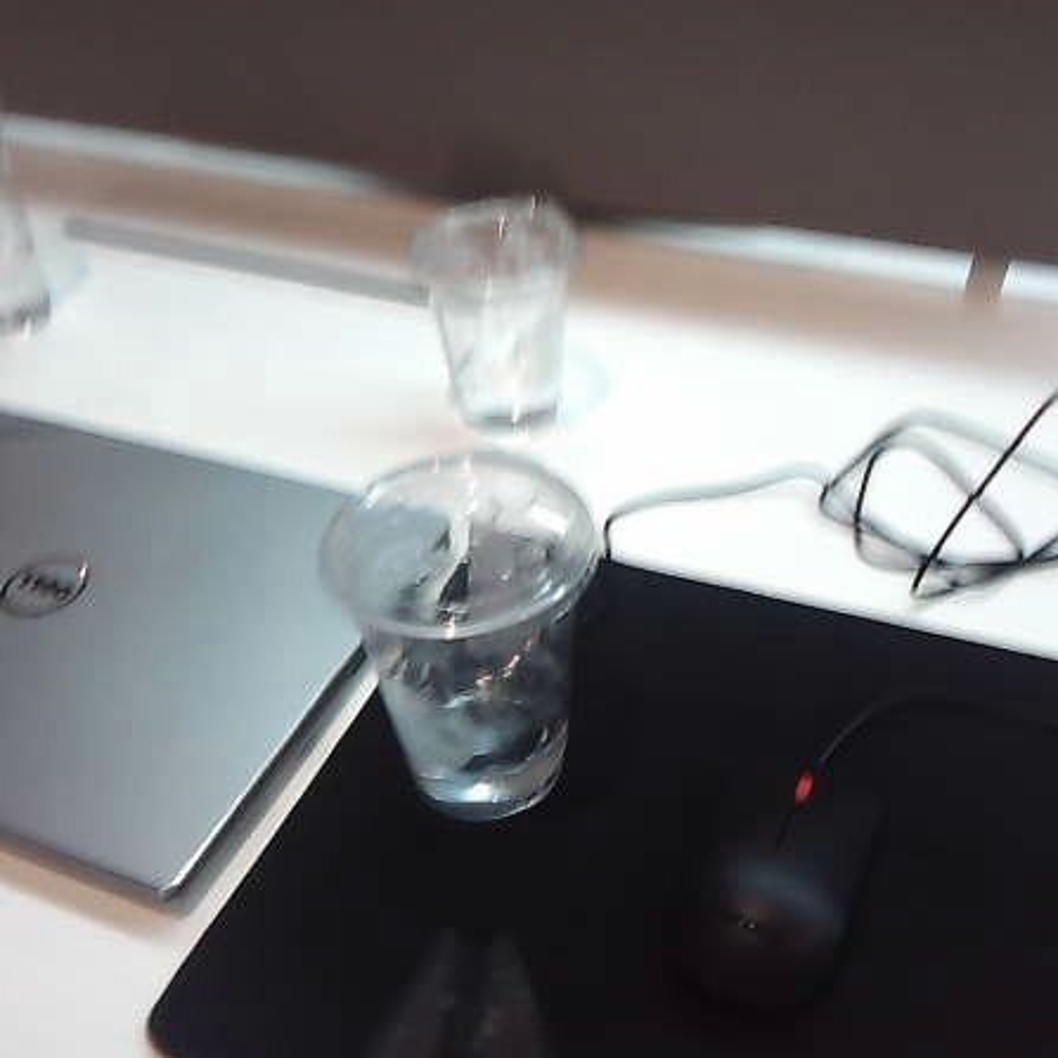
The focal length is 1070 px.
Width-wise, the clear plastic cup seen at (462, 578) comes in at eighty millimetres.
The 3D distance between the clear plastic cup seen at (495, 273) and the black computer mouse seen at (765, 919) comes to three hundred fifty-five millimetres.
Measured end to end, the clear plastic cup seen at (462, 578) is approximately one hundred thirty-seven millimetres.
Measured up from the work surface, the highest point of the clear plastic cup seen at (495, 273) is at one hundred eleven millimetres.
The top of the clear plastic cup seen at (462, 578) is one hundred twenty-five millimetres above the work surface.
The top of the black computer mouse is thirty-three millimetres above the work surface.
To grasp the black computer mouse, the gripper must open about fifty-two millimetres.
